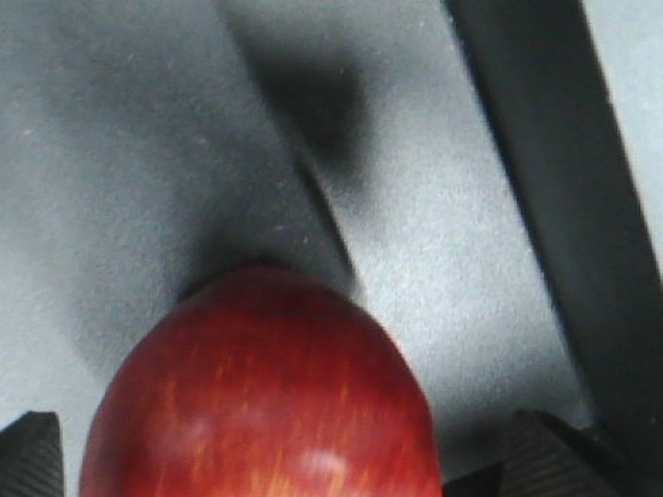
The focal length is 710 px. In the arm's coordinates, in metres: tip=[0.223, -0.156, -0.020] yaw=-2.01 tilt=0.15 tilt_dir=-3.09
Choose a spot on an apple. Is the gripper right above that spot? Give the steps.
Apple: pixel (260, 487)
Going straight down, the gripper lands at: (283, 469)
Error right in the image ≈ -0.004 m
Error up in the image ≈ 0.001 m
Image right, in the arm's axes = (cos(yaw), sin(yaw)) = (cos(-2.01), sin(-2.01)) = (-0.425, -0.905)
Image up, in the arm's axes = (-sin(yaw), cos(yaw)) = (0.905, -0.425)
Move = error right * image right + error up * image up = -0.004 * (-0.425, -0.905) + 0.001 * (0.905, -0.425) = (0.003, 0.003) m
Target = tip + move = (0.223, -0.156) + (0.003, 0.003) = (0.226, -0.153) m
Length of the move = sqrt(0.003^2 + 0.003^2) = 0.004 m
Lined up (within 0.02 m)? 0.004 < 0.02, so yes
